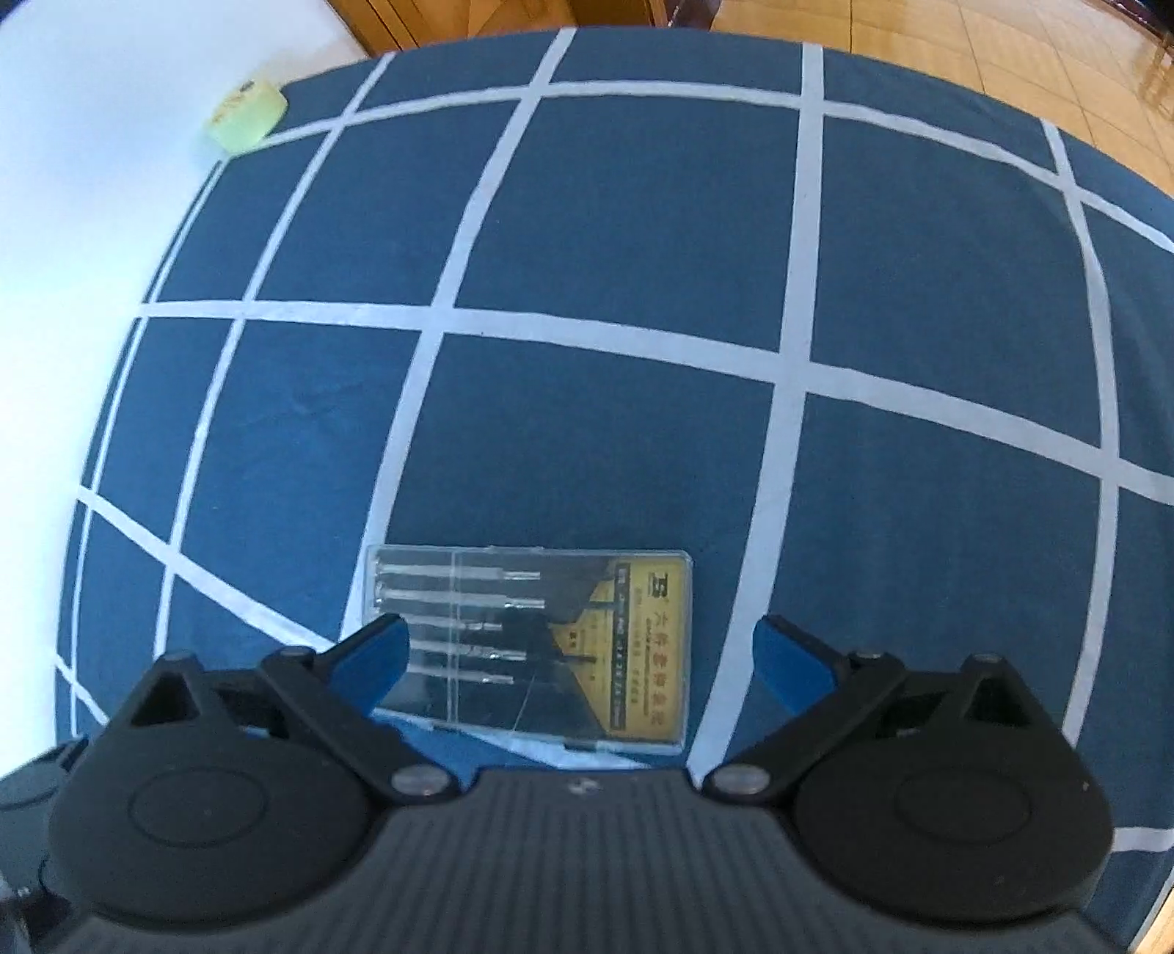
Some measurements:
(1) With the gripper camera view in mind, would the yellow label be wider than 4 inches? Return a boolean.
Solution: false
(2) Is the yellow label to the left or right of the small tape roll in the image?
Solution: right
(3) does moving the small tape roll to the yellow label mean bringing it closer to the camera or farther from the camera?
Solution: closer
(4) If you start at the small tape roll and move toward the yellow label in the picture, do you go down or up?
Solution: down
